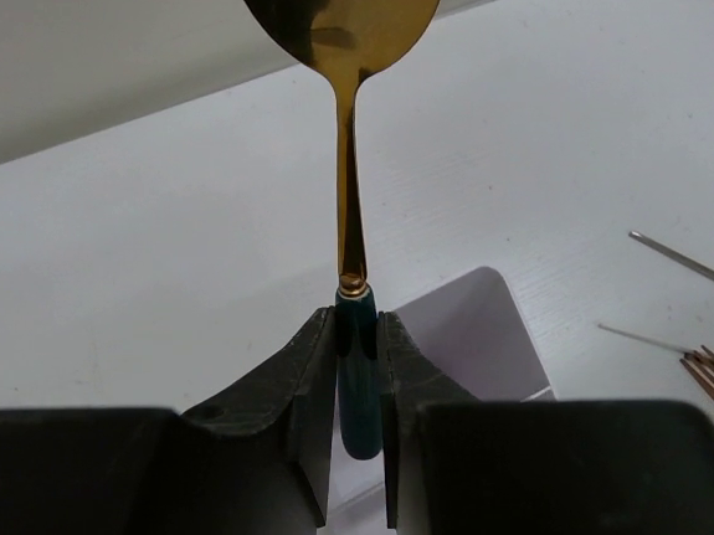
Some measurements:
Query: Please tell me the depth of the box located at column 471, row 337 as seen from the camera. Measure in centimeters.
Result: 19.1
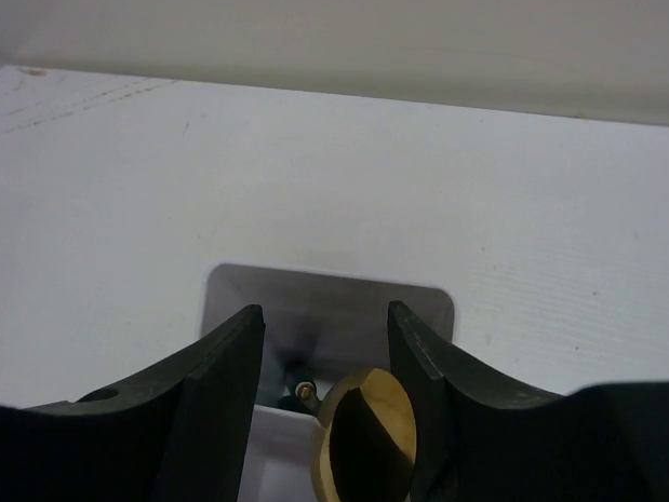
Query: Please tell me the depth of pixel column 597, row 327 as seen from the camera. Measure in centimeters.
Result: 26.1
